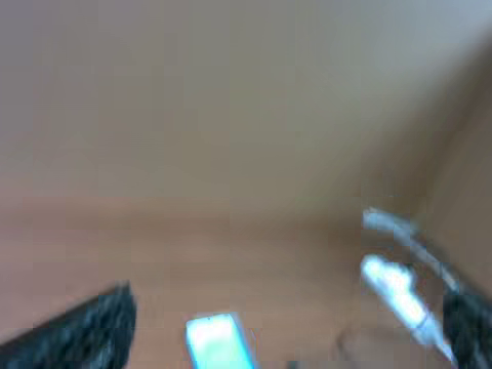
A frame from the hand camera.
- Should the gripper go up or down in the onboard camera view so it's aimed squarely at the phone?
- down
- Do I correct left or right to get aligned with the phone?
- left
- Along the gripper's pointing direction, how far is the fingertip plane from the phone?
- 22.5 centimeters
